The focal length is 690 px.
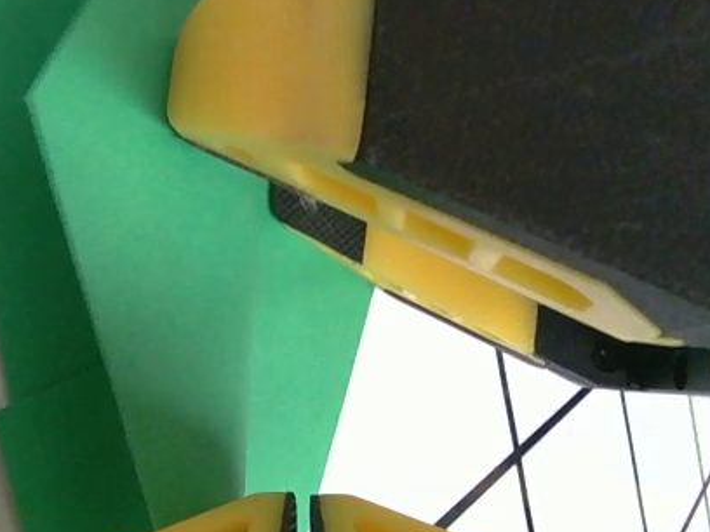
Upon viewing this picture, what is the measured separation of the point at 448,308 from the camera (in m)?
0.138

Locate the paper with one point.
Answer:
[157,270]

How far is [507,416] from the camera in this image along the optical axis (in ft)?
0.695

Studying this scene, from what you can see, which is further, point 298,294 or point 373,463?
point 373,463

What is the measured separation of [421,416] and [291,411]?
55 mm

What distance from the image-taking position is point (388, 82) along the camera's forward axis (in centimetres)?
6.1

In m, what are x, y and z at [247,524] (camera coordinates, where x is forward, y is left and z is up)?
(0.079, 0.013, -0.030)

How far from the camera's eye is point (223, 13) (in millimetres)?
76

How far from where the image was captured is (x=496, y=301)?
138 millimetres

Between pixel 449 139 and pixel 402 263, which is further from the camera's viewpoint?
pixel 402 263

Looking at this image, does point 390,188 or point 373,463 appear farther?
point 373,463

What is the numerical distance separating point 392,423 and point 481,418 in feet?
0.144

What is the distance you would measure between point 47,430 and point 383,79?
2.85 inches

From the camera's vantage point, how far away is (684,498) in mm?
353

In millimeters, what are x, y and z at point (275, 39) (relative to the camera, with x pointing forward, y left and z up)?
(67, 8, 22)

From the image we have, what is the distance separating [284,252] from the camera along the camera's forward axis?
0.428ft

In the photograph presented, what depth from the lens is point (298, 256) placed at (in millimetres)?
134

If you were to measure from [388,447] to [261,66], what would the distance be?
0.377 feet
